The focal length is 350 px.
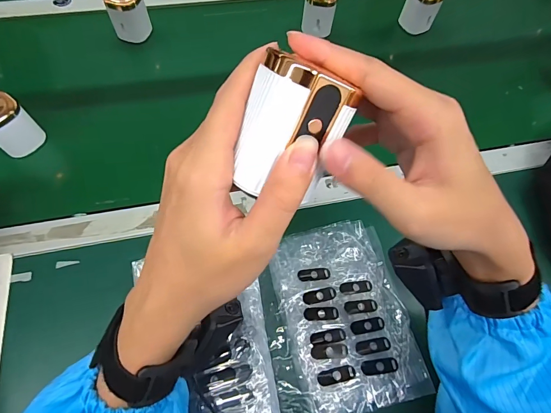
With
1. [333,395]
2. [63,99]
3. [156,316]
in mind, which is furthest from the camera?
[63,99]

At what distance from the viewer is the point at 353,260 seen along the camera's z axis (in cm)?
44.5

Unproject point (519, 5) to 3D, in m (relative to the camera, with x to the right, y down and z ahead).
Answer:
(0.569, -0.469, 0.769)

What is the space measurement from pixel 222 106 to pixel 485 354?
256 mm

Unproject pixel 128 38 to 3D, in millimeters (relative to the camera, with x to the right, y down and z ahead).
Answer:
(-251, -289, 582)

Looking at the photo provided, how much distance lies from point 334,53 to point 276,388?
1.085ft

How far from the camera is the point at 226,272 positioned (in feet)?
0.622

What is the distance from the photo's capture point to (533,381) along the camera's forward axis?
0.842ft

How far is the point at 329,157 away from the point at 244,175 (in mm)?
46

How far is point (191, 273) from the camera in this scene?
0.191 meters

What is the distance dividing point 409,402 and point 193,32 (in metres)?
0.708

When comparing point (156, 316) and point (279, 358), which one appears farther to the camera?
point (279, 358)

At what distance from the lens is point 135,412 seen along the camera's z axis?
22.7cm

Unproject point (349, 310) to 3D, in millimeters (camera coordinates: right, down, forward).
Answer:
(88, 121, 417)

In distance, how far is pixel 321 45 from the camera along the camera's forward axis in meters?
0.182

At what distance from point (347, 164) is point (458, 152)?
0.063 meters

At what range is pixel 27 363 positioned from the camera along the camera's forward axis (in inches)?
15.54

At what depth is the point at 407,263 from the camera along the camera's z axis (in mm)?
260

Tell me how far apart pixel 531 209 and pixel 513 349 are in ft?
1.029

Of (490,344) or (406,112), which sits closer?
(406,112)

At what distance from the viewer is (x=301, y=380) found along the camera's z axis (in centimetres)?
37.8

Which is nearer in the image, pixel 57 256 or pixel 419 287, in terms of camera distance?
pixel 419 287

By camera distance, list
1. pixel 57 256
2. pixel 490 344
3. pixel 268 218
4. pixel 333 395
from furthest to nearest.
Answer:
pixel 57 256 → pixel 333 395 → pixel 490 344 → pixel 268 218
